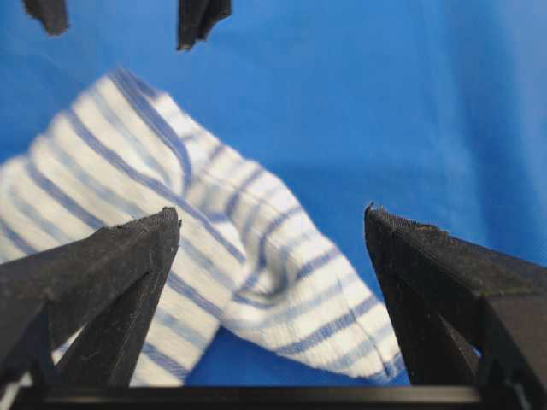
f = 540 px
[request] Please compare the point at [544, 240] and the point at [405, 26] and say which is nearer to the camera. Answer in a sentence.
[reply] The point at [544, 240] is nearer.
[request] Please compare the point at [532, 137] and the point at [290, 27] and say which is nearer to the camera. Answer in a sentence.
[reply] The point at [532, 137] is nearer.
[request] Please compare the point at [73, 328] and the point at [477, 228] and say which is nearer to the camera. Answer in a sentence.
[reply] The point at [73, 328] is nearer.
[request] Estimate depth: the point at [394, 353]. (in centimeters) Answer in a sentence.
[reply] The depth is 22.2 cm.
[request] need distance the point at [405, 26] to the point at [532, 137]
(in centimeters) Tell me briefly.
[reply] Around 8.8 cm, point to point.
